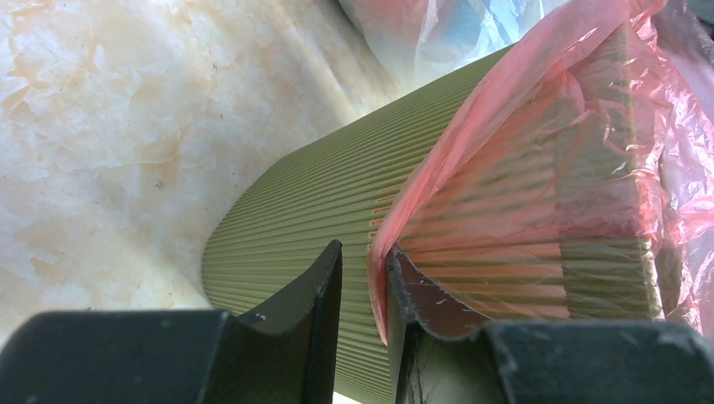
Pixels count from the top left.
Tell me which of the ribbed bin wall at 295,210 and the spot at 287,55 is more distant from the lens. Looks like the spot at 287,55.
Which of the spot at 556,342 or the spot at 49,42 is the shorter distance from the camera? The nearer one is the spot at 556,342.
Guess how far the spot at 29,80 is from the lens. 0.24 metres, roughly.
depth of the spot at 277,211 Looks like 0.25 metres.
